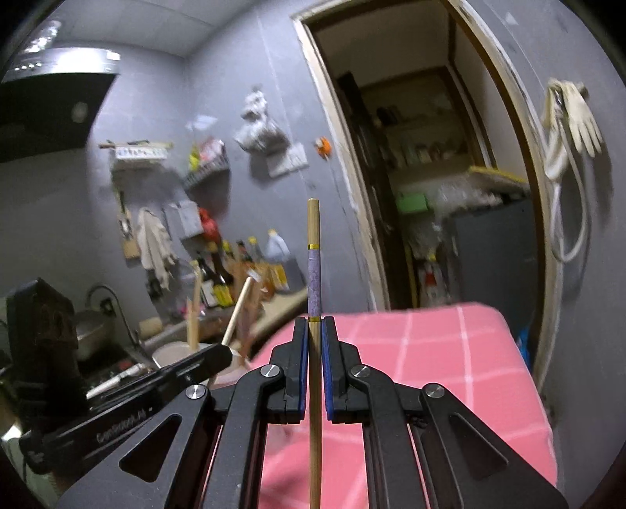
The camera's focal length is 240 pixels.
**Question:** Distance of the surface at [286, 393] from the lens? I need it in meters.
**Answer:** 0.070 m

**Question:** Estimate the distance between the camera and the surface at [300, 230]. I need it in meters.
**Answer:** 0.929 m

**Question:** Estimate depth: the surface at [348, 213]. I need it in meters.
**Answer:** 0.830 m

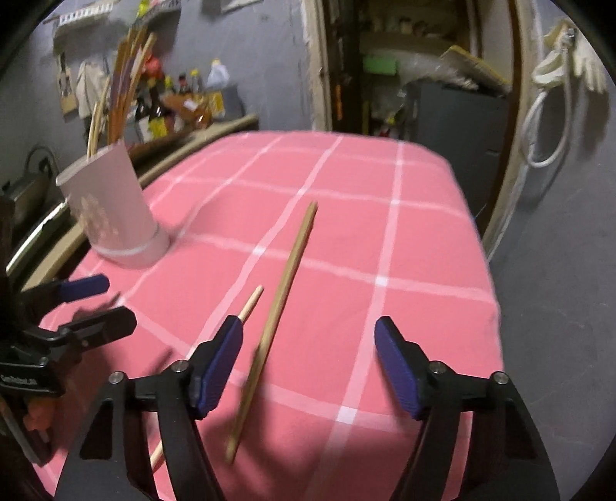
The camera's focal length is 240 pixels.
**Question:** Distance of the surface at [387, 227] from the lens? I need it in meters.
**Answer:** 0.211 m

**Question:** Estimate the distance between the camera and the surface at [137, 295]. I need it in meters.
**Answer:** 0.182 m

**Question:** Estimate depth: the surface at [317, 432]. I need it in meters.
**Answer:** 0.100 m

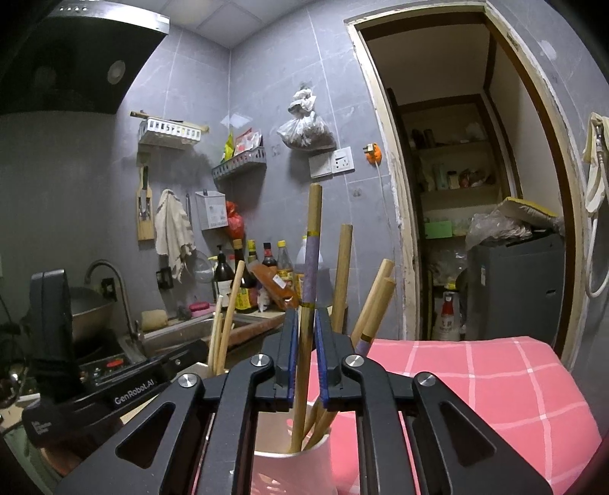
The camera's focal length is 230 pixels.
**Question:** Distance of the surface at [204, 148] from the lens? I need it in meters.
**Answer:** 0.951 m

**Question:** Estimate the distance between the camera and the surface at [203, 73]. I need it in meters.
**Answer:** 0.909 m

**Question:** Estimate depth: the surface at [205, 416]. I need it in meters.
**Answer:** 0.060 m

